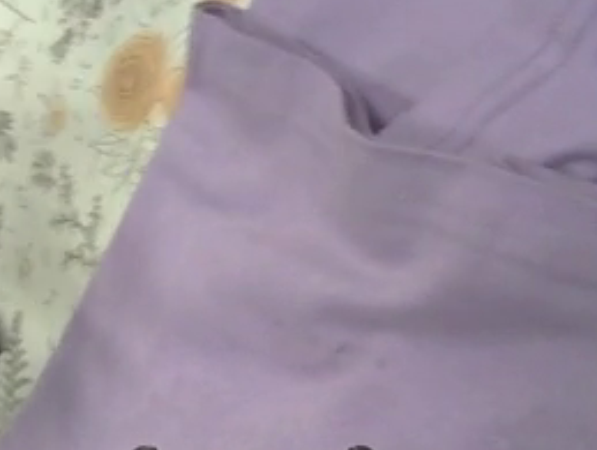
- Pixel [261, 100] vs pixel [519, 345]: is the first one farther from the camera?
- yes
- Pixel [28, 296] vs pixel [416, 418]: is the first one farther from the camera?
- yes
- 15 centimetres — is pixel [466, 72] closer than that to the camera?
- no
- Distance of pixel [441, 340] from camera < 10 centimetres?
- no
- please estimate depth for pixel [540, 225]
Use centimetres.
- Seen from the camera, pixel [540, 225] lies at a depth of 23.3 centimetres.
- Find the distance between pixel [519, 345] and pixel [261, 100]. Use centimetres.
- As the crow flies, pixel [519, 345] to pixel [261, 100] is 12.2 centimetres.
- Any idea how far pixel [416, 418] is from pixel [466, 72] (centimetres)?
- Pixel [466, 72] lies at a distance from pixel [416, 418] of about 9.7 centimetres.
